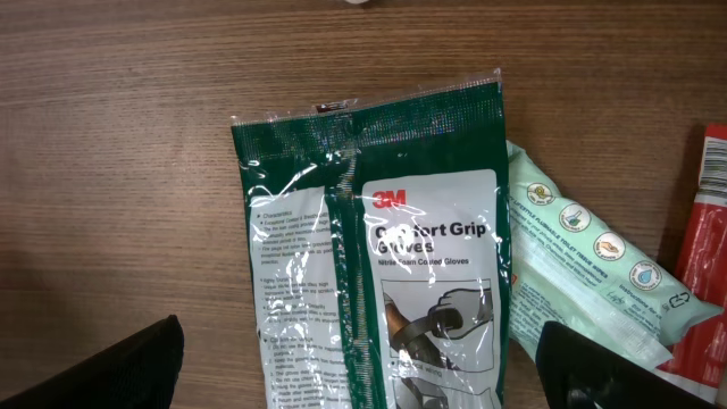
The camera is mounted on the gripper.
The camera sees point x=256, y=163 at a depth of 7.9 inches.
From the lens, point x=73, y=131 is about 9.1 inches away.
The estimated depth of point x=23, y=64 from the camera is 9.3 inches.
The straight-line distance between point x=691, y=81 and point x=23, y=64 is 15.3 inches.
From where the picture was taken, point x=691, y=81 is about 7.3 inches away.
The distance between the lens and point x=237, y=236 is 8.4 inches.
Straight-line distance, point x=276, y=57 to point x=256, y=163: 2.6 inches.
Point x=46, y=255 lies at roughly 9.1 inches from the camera.
